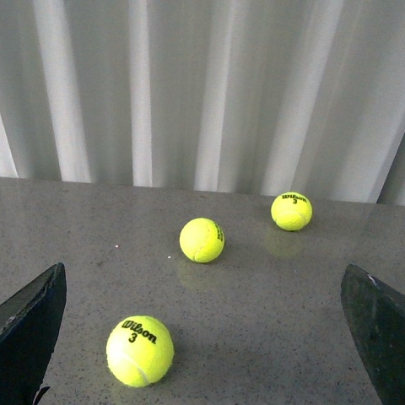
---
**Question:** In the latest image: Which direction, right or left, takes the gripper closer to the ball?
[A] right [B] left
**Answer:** [B] left

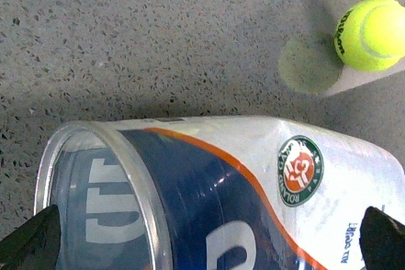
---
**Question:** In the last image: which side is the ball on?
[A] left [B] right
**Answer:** [B] right

